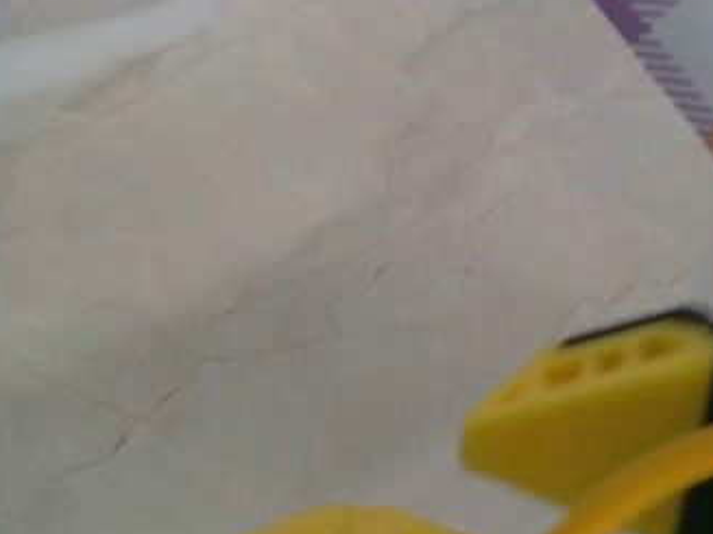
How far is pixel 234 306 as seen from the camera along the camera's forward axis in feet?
1.108

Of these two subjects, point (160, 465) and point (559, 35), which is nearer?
point (160, 465)

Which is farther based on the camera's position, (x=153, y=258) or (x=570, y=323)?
(x=570, y=323)

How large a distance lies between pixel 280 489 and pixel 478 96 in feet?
0.843

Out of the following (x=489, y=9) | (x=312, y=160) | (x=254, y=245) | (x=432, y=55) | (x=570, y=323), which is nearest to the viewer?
(x=254, y=245)

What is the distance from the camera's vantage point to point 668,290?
1.568 feet

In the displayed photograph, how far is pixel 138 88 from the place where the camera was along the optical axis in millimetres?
362

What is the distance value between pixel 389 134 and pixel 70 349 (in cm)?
19.7

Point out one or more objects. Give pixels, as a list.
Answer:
- yellow cable (655, 484)

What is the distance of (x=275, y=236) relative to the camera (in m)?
0.363

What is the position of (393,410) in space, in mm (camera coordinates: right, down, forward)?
(15, 58, 352)

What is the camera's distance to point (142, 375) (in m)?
0.306

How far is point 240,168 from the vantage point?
1.211 feet

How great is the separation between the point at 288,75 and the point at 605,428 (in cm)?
26.0

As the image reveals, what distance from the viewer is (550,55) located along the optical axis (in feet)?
1.736

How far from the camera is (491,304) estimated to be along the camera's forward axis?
40.6cm

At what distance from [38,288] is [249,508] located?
4.23 inches

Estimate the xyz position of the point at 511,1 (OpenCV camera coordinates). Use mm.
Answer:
(98, -169, 537)
